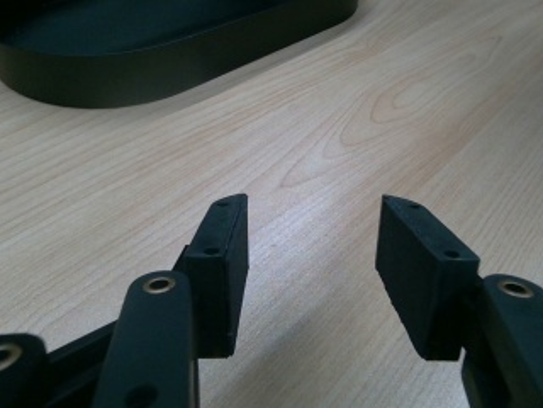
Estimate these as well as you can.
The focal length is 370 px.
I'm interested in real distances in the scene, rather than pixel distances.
The estimated distance from the point at (375,135) to the point at (323,153) is 3.5 cm.
Weighing the point at (352,274) against the point at (433,41) for camera distance, the nearer is the point at (352,274).
In the depth comparison of the point at (134,225) and the point at (375,135), the closer one is the point at (134,225).
